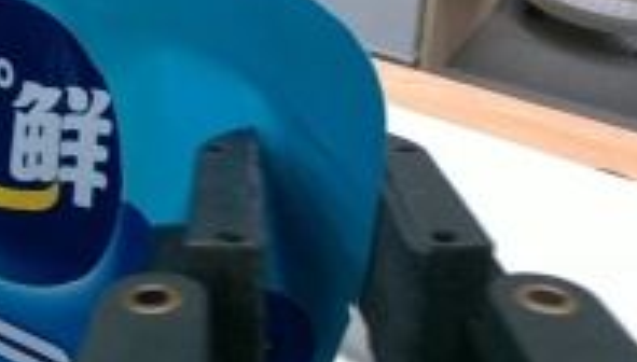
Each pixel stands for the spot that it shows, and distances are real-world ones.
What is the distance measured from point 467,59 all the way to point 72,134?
70.91 inches

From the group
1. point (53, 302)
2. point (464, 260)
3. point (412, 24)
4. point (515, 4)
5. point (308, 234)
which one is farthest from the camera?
point (515, 4)

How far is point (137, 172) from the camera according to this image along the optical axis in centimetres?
13.5

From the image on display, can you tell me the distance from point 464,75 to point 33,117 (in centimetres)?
171.7

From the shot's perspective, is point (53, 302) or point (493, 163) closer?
point (53, 302)

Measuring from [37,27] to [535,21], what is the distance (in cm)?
206.7

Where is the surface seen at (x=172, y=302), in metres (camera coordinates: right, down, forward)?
(-0.014, 0.012, 0.067)

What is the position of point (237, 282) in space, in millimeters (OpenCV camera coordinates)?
(-9, 11, 73)

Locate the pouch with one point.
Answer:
(27, 143)

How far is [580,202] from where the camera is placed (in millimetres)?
458

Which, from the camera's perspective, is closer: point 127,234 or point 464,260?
point 464,260

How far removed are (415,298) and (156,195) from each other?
6.9 cm

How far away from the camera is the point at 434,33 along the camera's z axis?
5.488ft

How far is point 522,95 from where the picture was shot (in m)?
1.726

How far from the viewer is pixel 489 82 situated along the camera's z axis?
69.98 inches

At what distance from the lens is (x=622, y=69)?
1841 mm

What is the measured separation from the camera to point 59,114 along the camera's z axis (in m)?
0.144

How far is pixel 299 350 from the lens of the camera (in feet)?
0.395
